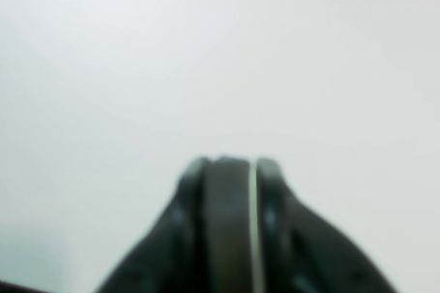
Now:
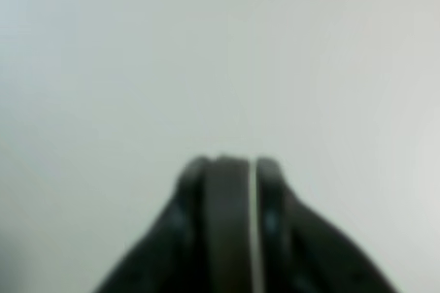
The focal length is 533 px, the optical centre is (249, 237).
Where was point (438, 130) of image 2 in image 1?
out of view
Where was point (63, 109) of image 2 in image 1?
[341, 77]
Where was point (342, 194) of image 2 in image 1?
out of view
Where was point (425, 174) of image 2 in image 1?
out of view
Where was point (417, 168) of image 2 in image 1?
out of view
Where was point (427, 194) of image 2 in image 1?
out of view
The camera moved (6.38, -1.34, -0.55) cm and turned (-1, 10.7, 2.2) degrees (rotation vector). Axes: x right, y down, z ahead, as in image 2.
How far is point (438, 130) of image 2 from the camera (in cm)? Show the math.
Match in image 1: out of view, so can't triangulate
Estimated depth ≈ 21.1 cm
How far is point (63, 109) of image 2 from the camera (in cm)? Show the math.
Match in image 1: (341, 77)
Lens distortion: small
With the camera's turn undone = (341, 77) rotated by (1, -10.7, -2.2) degrees = (234, 68)
Disparity in x = 234 - 63 = 171 px
Pixels from centre = 234 - 249 = -15 px
Depth = (focal length · move right - pixels from centre · move ahead) / disparity = (533 · 6.38 - (-15) · (-0.55)) / 171 = (3400.54 - 8.25) / 171 = 3392.29 / 171 = 19.8 cm
